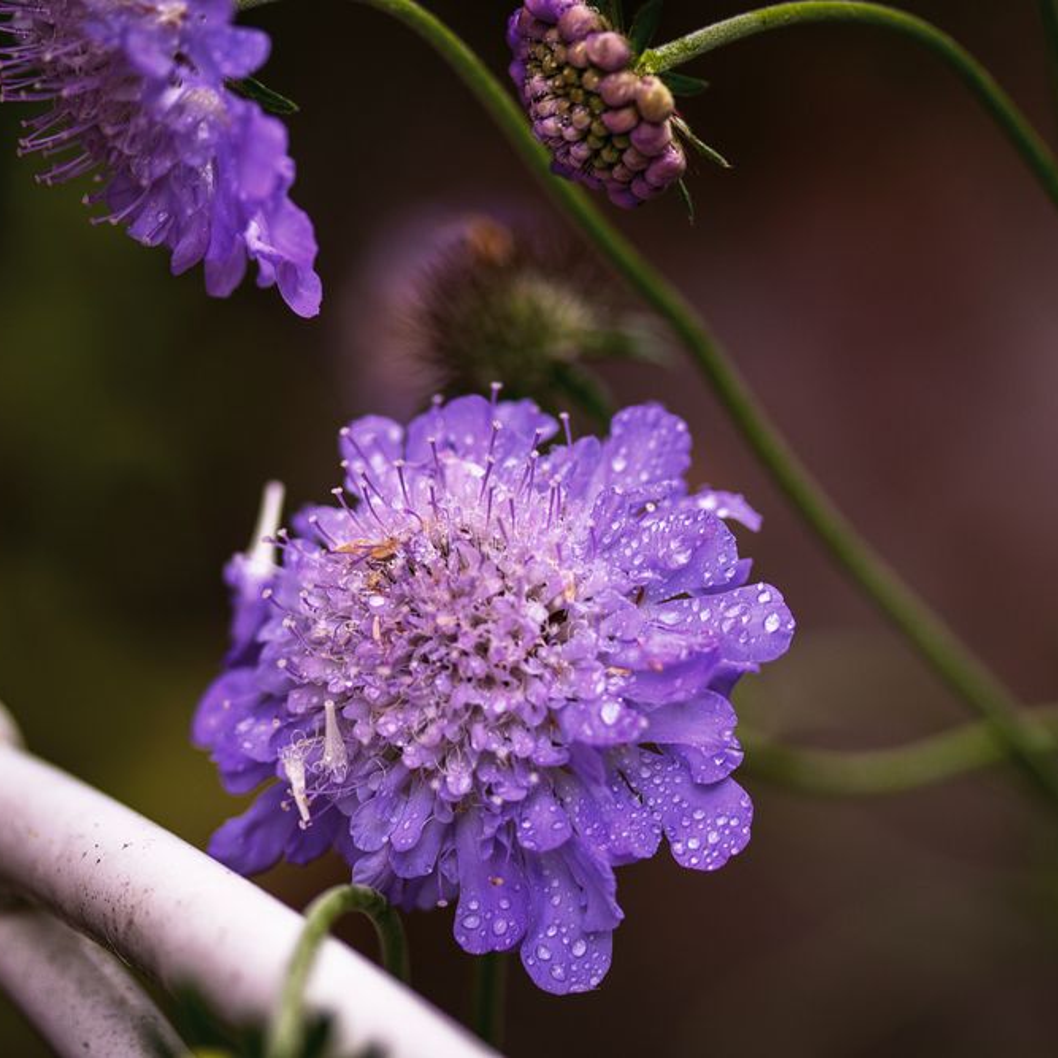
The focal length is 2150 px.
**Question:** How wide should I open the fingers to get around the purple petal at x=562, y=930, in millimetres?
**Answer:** 8 millimeters

